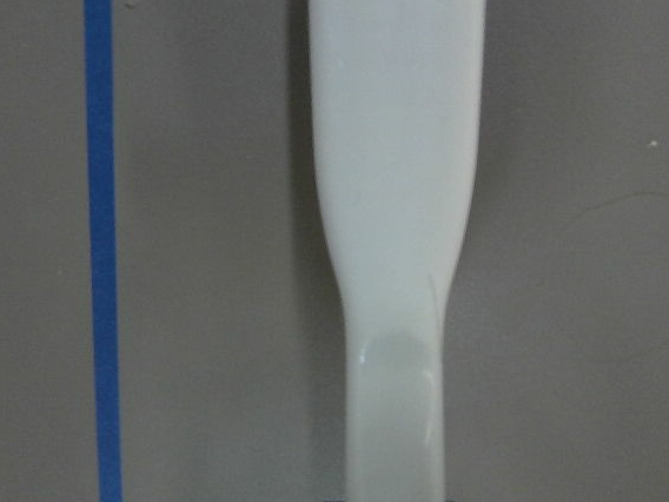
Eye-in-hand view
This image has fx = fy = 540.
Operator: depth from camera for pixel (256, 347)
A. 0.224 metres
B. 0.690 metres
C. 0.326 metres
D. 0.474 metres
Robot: A
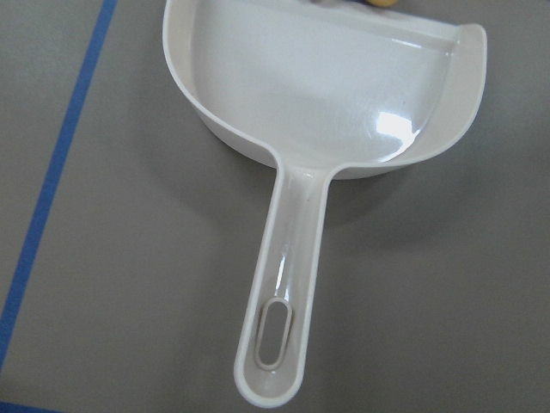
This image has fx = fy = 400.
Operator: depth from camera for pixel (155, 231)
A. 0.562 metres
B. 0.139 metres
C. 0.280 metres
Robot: C
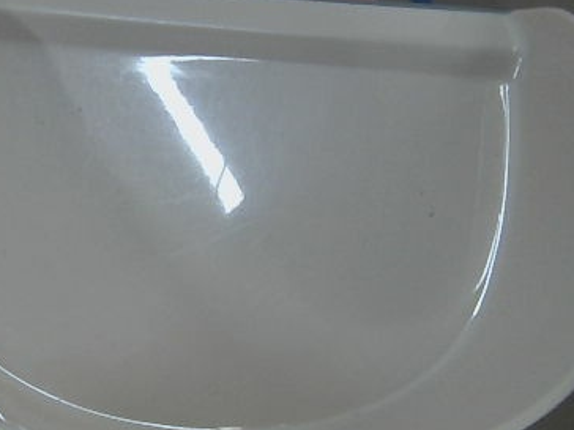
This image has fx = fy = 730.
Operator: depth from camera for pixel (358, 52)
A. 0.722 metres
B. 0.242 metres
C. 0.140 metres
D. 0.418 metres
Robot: B
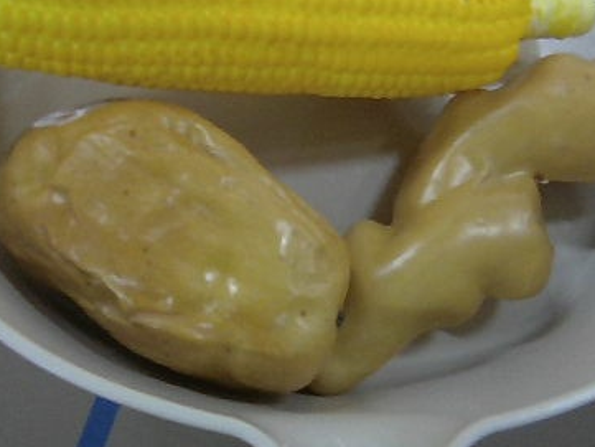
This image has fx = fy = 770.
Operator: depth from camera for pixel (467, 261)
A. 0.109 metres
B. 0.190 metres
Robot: B
